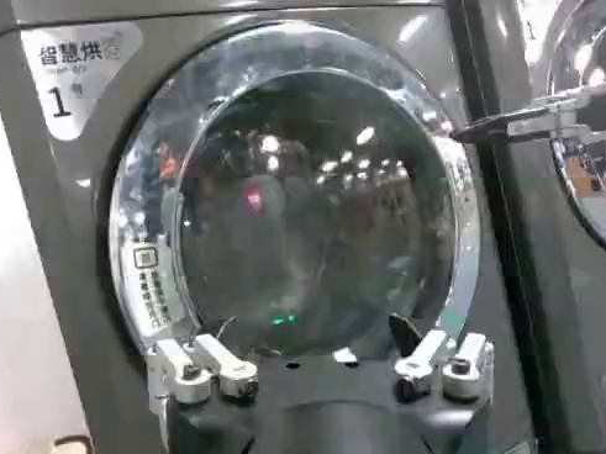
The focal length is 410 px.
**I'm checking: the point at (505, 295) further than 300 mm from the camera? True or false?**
true

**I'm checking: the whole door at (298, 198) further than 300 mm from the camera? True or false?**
true

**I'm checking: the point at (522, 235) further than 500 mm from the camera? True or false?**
true

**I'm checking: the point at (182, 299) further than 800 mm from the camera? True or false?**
false

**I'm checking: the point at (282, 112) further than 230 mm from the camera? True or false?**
true

